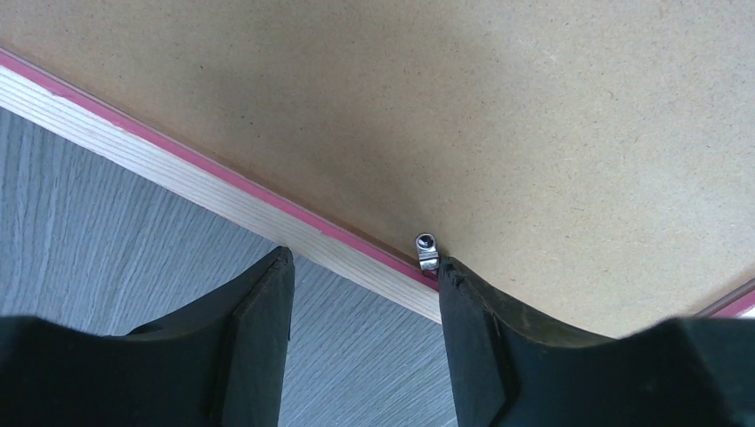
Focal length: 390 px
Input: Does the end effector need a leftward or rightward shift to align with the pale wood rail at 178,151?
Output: left
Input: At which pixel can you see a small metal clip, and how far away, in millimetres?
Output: 428,252, 147 mm
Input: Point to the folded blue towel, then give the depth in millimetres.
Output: not in the image
